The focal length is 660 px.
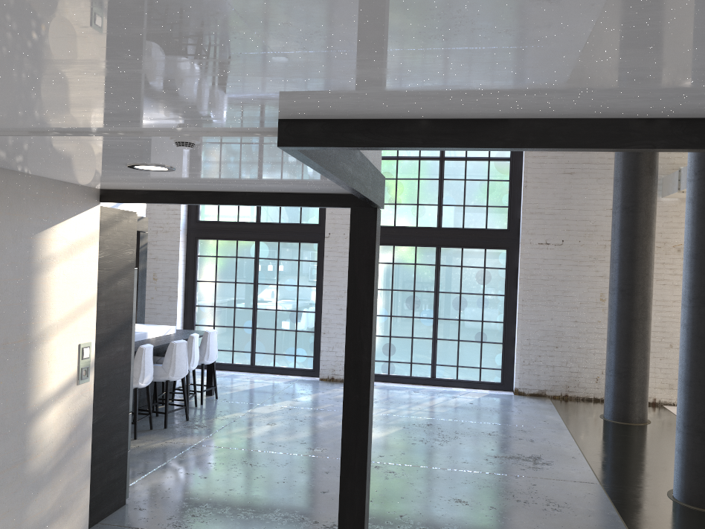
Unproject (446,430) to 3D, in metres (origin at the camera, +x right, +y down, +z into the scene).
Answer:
(1.08, 1.91, 7.58)

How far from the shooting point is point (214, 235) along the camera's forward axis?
11.1 m

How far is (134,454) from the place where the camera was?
20.2 feet

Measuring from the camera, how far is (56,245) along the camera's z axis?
3.85 meters

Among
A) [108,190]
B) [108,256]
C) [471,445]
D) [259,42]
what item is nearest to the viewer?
[259,42]

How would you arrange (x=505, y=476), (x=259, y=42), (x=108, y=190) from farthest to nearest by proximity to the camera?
(x=505, y=476)
(x=108, y=190)
(x=259, y=42)

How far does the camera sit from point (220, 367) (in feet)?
36.4

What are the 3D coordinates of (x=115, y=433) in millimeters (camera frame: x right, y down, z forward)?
(-1706, 1216, 4724)

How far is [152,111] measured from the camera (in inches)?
77.0

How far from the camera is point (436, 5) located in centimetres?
109

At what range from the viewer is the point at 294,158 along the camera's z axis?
2730 millimetres

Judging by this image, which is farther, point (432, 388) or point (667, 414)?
point (432, 388)

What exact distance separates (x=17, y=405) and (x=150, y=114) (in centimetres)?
234

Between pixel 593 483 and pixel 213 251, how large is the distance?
24.0ft

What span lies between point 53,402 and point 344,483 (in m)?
1.78

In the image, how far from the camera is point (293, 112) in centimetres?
190

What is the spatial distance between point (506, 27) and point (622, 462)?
251 inches

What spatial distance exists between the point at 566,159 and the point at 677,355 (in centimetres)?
326

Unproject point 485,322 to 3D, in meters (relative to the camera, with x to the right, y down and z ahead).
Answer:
(2.08, 0.91, 10.36)

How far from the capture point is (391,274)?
34.9 feet

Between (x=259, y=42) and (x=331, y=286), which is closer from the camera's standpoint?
(x=259, y=42)

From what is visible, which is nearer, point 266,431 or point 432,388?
point 266,431

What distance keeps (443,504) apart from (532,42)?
15.0 feet
